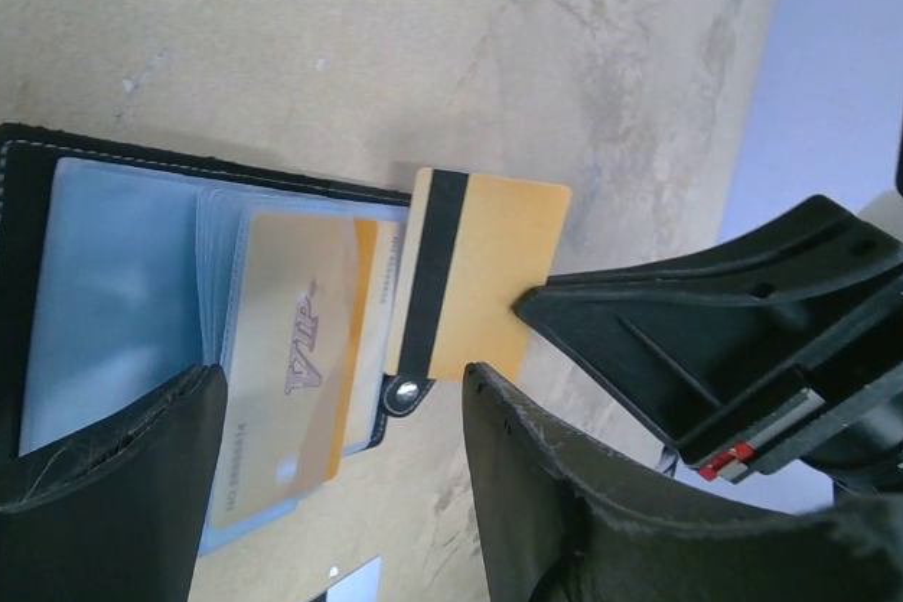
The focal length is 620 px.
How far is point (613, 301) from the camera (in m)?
0.22
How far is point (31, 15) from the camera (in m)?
0.13
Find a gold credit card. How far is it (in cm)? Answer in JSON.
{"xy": [290, 324], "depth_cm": 18.9}
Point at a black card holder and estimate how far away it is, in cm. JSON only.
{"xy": [22, 150], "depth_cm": 13.2}
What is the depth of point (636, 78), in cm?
38.1
